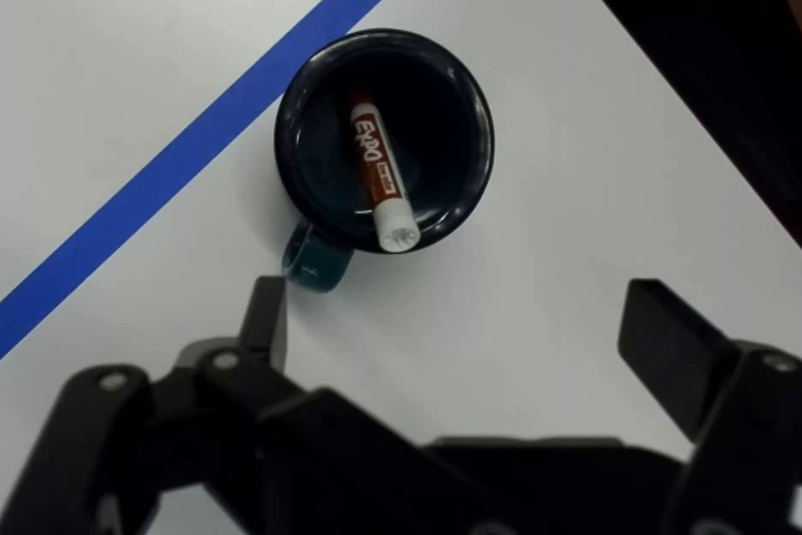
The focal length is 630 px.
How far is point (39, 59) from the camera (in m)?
0.357
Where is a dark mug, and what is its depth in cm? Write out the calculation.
Position in the image: (387, 61)
Edges: (277, 165), (493, 150)
Apparent size = √((493 - 277)² + (165 - 150)²) = 217 px
Real size ≈ 10.2 cm
Distance = focal length × real size / apparent size = 630 × 10.2 / 217 = 29.6 cm
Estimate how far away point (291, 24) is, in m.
0.373
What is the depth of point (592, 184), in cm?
40.3
